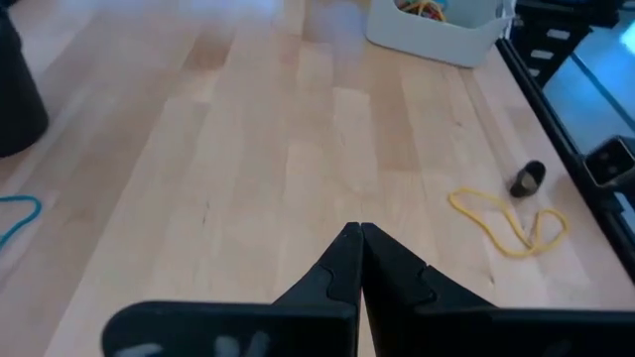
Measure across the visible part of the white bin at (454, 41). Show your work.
True size ≈ 18.3 cm
Opposite edges: (366, 33), (500, 33)
Apparent size = 500 − 366 = 134 px
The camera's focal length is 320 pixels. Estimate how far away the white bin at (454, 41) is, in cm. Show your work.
Depth = focal length × true size ÷ apparent size = 320 × 18.3 ÷ 134 = 43.7 cm
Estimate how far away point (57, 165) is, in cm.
28.5
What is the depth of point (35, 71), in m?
0.352
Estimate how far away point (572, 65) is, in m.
2.324
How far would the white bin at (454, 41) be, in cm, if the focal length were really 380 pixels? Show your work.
Depth = focal length × true size ÷ apparent size = 380 × 18.3 ÷ 134 = 51.9 cm
